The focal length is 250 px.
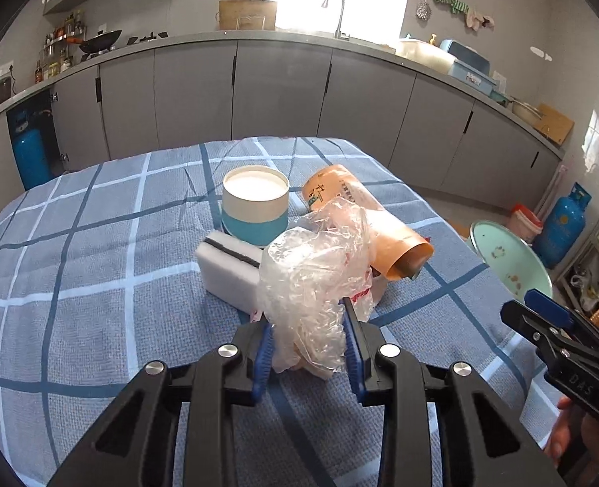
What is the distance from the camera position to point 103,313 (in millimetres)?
162

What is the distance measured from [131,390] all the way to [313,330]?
7.5 cm

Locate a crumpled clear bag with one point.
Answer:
(310, 285)

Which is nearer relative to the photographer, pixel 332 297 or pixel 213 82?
pixel 332 297

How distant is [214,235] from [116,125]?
1.40 metres

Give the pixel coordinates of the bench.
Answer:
(87, 261)

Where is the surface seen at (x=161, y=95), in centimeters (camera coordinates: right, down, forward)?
(-68.8, -72.5, 91.2)

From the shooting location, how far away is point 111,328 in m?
0.15

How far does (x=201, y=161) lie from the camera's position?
1.156ft

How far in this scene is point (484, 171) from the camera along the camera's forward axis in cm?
122.6

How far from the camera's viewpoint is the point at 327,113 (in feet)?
3.45

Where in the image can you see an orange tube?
[374,224]

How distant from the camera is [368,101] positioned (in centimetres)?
100.4

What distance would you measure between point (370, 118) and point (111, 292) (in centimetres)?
122.2

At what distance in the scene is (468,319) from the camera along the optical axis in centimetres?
20.8

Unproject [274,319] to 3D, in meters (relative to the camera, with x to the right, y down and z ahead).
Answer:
(-0.011, 0.032, 0.101)

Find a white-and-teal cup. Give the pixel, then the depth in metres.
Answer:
(254, 205), 0.168 metres

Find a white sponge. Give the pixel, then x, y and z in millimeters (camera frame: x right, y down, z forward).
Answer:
[227,265], at (-48, 15, 160)

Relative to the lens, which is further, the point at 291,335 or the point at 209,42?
the point at 209,42

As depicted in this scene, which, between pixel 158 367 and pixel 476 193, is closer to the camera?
pixel 158 367

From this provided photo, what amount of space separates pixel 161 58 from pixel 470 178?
1.89m

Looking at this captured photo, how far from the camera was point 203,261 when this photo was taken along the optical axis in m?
0.17
